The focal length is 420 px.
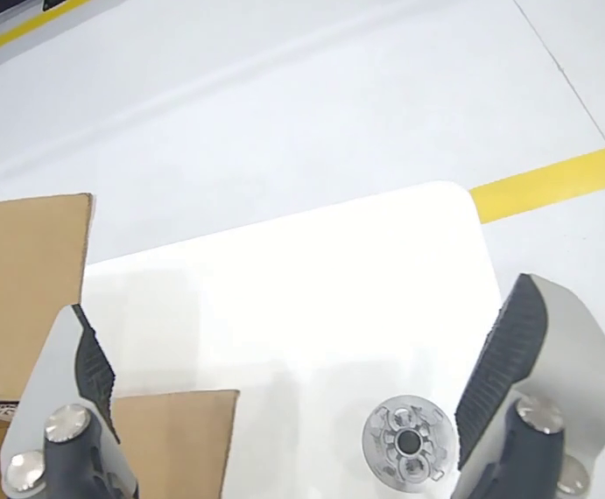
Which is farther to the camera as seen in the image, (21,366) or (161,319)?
(161,319)

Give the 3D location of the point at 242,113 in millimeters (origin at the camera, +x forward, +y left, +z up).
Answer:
(1350, 200, 412)

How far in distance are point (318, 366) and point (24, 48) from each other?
87.12 inches

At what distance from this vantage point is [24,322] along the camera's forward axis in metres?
0.235

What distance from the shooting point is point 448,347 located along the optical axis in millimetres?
320

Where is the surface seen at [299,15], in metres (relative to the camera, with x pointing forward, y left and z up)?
(1.470, 0.019, 0.794)

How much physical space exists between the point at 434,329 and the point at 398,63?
1.116 metres

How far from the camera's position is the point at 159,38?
1.637m

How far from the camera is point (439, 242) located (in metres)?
0.355

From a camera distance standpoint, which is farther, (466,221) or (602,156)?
(602,156)

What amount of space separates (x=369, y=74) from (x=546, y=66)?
1.576 feet

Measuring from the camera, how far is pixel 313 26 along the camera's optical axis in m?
1.425

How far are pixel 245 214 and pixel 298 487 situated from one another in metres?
0.916

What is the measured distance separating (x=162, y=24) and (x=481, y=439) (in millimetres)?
1922

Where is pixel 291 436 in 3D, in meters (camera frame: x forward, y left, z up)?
(0.329, 0.011, -0.150)

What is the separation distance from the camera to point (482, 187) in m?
0.977

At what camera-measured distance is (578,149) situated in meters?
0.981

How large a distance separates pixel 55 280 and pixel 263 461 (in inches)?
8.07

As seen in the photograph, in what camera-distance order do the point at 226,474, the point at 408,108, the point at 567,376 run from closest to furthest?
1. the point at 567,376
2. the point at 226,474
3. the point at 408,108

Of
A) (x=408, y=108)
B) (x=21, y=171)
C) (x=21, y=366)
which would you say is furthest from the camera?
(x=21, y=171)

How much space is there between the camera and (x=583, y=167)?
93.3 centimetres

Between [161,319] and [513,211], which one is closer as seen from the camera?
[161,319]

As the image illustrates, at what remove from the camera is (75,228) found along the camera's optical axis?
24.3 cm
